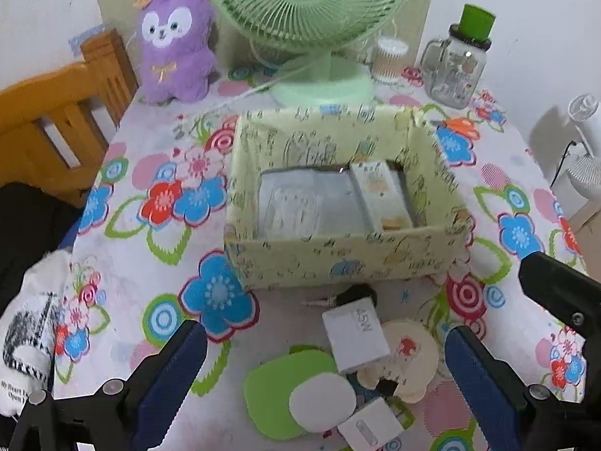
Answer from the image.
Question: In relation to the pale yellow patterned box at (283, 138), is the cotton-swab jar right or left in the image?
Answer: Right

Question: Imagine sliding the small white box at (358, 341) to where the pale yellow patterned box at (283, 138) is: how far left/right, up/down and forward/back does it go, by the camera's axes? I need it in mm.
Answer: Left 70 millimeters; up 188 millimeters; forward 63 millimeters

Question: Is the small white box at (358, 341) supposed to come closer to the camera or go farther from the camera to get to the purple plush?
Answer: Farther

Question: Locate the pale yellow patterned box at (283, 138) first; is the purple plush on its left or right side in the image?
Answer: Left

